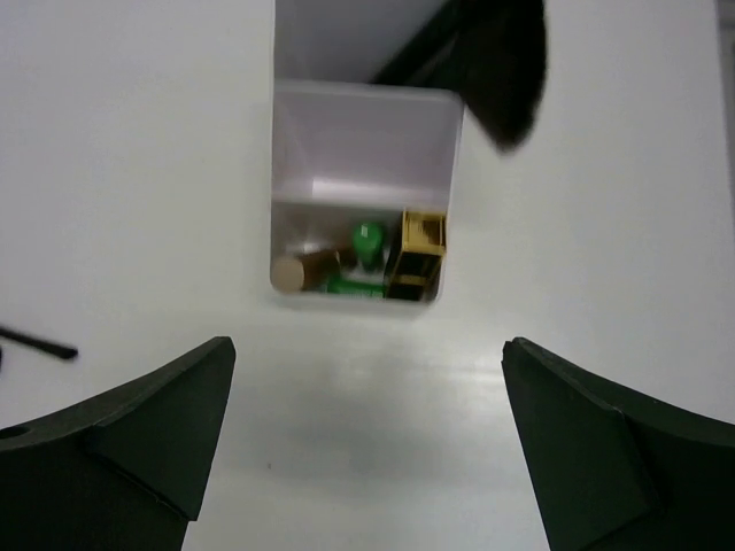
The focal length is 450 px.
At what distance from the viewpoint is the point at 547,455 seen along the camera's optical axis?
4.43 inches

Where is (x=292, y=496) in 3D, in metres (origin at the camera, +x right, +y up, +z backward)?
(-0.053, -0.138, -0.287)

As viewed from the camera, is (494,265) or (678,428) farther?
(494,265)

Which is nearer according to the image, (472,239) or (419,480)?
(419,480)

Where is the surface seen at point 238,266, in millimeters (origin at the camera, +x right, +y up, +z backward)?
(-97, 10, -320)

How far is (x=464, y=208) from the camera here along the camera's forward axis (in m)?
0.324

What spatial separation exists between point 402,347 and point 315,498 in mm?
112

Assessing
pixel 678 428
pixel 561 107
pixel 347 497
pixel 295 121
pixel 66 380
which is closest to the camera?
pixel 678 428

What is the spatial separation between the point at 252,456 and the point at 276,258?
137mm

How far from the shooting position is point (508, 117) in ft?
0.616

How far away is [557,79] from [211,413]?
343 mm

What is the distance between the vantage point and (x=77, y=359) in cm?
30.9

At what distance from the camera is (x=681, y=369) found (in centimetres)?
29.7

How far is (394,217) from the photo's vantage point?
9.31 inches

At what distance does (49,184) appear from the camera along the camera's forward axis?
33.7cm

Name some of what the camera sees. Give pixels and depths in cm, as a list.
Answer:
- copper tube (301, 272): 23.4 cm
- black-gold lipstick (419, 254): 22.6 cm
- box (362, 150): 28.0 cm

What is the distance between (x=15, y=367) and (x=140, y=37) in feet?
0.882

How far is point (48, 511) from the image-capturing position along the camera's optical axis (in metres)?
0.064
